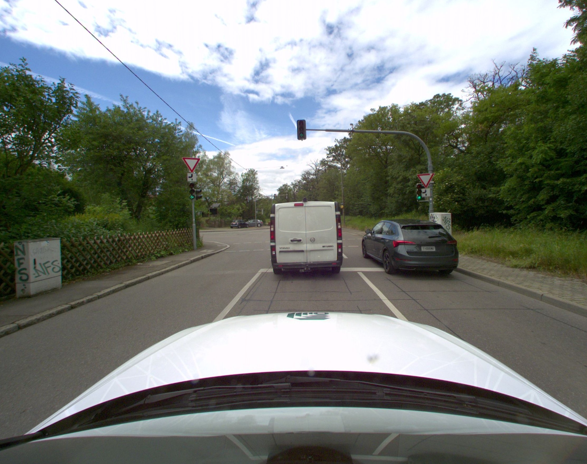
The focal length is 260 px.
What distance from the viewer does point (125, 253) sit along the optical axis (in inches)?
334

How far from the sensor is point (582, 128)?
26.9 ft

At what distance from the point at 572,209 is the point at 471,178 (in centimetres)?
685

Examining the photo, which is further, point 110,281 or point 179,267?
point 179,267

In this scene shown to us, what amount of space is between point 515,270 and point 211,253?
35.0ft

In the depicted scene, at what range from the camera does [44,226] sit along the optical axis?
6955 mm

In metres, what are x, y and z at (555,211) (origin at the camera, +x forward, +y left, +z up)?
(9.27, -9.97, 0.76)

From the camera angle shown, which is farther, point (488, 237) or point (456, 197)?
point (456, 197)

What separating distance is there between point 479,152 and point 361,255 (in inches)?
451

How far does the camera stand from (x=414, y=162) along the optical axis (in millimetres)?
21050

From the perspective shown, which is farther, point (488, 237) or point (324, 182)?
point (324, 182)

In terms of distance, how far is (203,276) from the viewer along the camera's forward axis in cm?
731

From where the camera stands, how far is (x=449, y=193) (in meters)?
15.5

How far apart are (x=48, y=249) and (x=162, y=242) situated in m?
4.92

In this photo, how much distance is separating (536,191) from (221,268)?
1339 cm

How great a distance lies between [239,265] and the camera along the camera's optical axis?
28.7 ft

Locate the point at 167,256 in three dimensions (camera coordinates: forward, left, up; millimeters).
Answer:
(10659, 5068, -945)

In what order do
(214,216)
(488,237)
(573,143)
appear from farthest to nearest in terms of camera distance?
(214,216) → (573,143) → (488,237)

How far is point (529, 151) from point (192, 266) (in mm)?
14692

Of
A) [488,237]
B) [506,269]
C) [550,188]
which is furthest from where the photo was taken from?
[550,188]

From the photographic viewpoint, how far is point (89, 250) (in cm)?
778

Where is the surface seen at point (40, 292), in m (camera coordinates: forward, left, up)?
(5.54, 5.15, -1.20)

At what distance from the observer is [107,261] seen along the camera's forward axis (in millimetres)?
7768
